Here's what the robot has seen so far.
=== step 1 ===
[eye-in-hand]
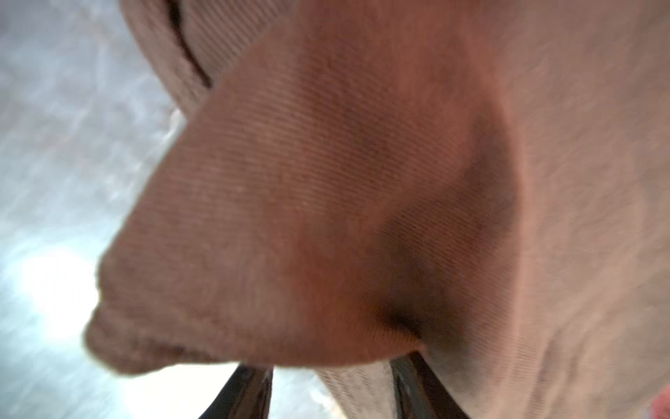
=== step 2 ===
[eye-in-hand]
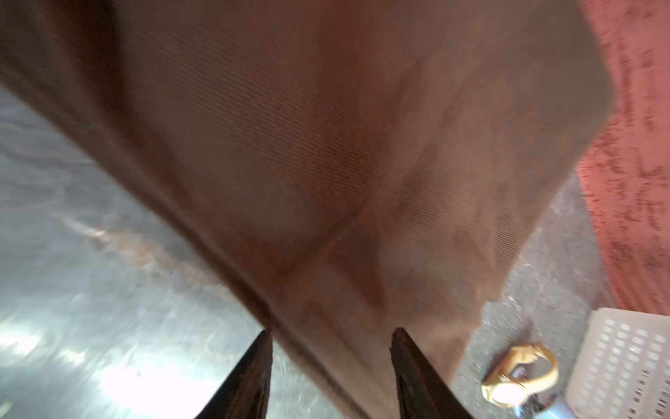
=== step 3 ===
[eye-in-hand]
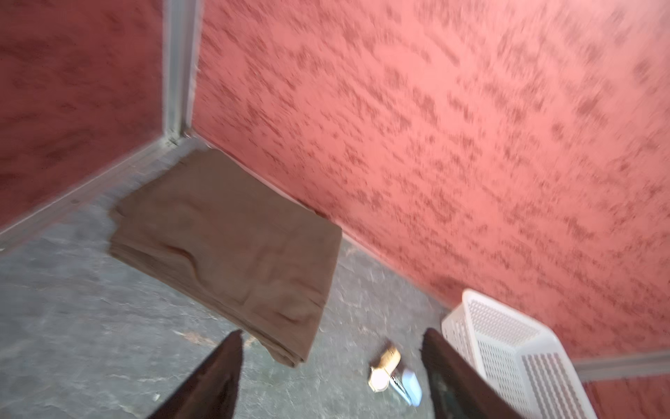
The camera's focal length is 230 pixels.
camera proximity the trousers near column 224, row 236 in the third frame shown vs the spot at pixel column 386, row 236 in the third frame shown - The trousers near column 224, row 236 in the third frame shown
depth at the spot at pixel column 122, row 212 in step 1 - 8.1 cm
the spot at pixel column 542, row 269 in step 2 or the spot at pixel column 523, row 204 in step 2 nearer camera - The spot at pixel column 523, row 204 in step 2
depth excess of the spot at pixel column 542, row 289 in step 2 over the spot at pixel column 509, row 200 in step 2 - 11.7 cm
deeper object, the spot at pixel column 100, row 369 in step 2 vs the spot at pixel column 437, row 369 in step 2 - The spot at pixel column 437, row 369 in step 2
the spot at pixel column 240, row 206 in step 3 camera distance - 43.0 cm
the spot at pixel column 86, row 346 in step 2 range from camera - 9.2 cm
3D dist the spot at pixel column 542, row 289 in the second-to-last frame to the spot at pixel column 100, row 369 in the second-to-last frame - 37.1 cm
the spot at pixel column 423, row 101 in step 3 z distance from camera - 36.6 cm
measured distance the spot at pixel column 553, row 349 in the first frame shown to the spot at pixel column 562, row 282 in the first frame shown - 4.3 cm
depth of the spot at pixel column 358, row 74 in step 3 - 37.2 cm
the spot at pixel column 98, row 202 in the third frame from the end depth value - 7.8 cm
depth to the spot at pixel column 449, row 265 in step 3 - 56.9 cm
